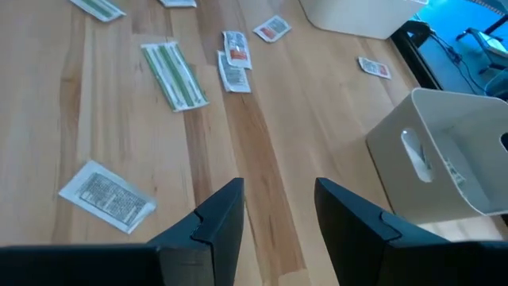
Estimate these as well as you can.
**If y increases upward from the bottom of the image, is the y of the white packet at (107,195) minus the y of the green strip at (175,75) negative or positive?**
negative

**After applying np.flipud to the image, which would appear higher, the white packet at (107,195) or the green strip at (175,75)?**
the white packet

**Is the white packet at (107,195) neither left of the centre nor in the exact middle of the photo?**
no

